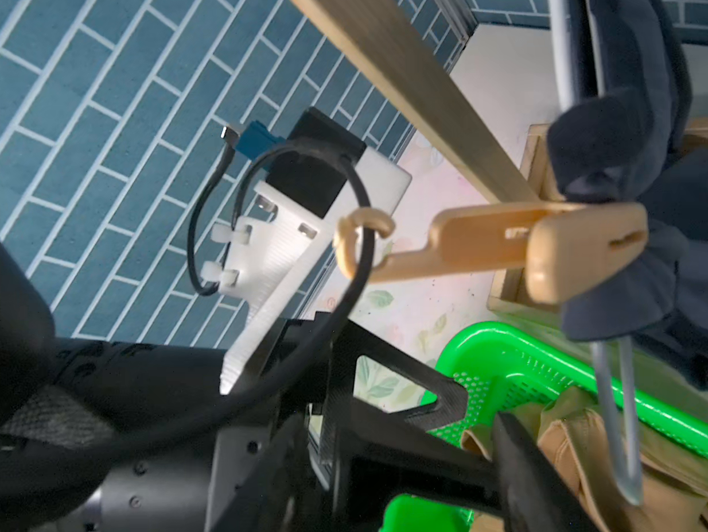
**Does the tan cloth seen at (568,420) appear somewhere other than right of the photo's centre?**
no

**Were the photo reflected across its vertical midline, where would the green basket seen at (510,370) end up, left or right?**
left

